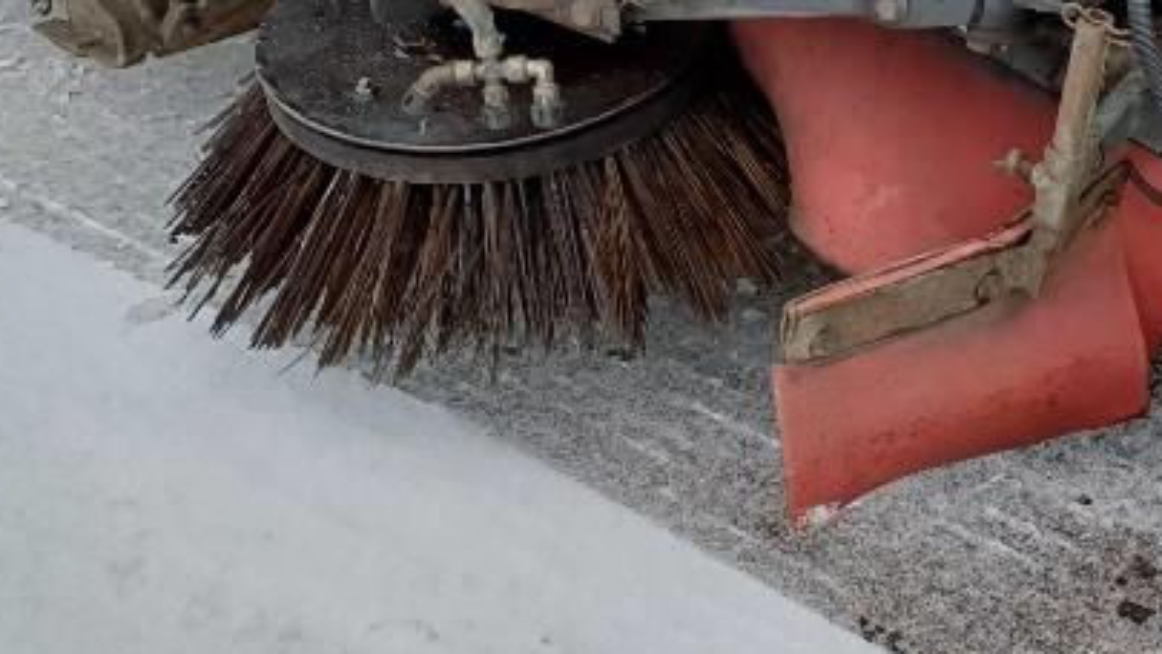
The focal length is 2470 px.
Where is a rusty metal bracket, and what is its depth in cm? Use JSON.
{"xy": [982, 256], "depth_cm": 209.2}
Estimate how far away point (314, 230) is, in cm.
224.2
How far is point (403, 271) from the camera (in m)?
2.22
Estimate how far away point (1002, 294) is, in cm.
212.9
